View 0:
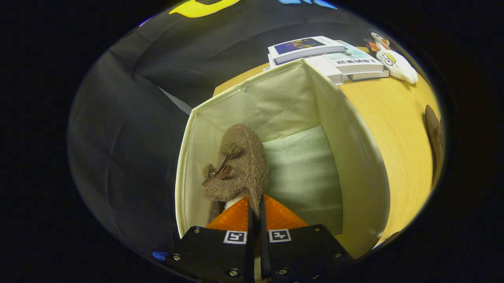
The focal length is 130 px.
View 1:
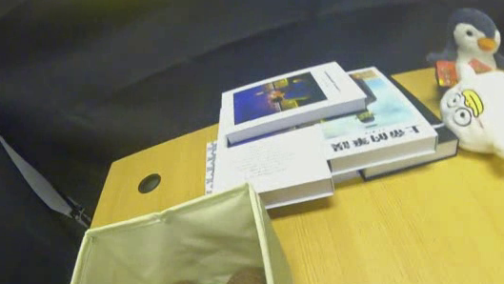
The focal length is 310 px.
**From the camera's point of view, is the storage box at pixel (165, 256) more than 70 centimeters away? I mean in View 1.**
no

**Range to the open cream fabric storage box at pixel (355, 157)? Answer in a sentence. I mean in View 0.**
The range from the camera to the open cream fabric storage box at pixel (355, 157) is 9.4 centimeters.

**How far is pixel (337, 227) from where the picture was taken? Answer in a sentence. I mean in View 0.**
Measured from the camera, pixel (337, 227) is 14.4 centimeters away.

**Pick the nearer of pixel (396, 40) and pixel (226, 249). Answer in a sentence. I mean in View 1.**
Comparing how far pixel (396, 40) and pixel (226, 249) are from the camera, the nearer is pixel (226, 249).

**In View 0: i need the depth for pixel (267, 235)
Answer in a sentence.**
The estimated depth of pixel (267, 235) from the camera is 6.3 centimeters.

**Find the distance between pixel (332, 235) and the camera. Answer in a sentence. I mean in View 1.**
The range from the camera to pixel (332, 235) is 38.1 centimeters.

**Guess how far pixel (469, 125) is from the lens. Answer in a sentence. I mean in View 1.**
Pixel (469, 125) is at a depth of 39.5 centimeters.

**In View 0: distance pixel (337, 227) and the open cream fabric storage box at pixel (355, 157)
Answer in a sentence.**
The vector from pixel (337, 227) to the open cream fabric storage box at pixel (355, 157) has a length of 16.4 centimeters.

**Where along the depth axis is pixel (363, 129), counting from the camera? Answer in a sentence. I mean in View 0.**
The camera depth at pixel (363, 129) is 6.5 centimeters.

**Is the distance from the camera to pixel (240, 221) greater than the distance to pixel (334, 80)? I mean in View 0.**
no

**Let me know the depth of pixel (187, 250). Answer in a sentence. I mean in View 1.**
Measured from the camera, pixel (187, 250) is 31.4 centimeters away.

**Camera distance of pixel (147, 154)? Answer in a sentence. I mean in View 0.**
The distance between the lens and pixel (147, 154) is 50.0 centimeters.

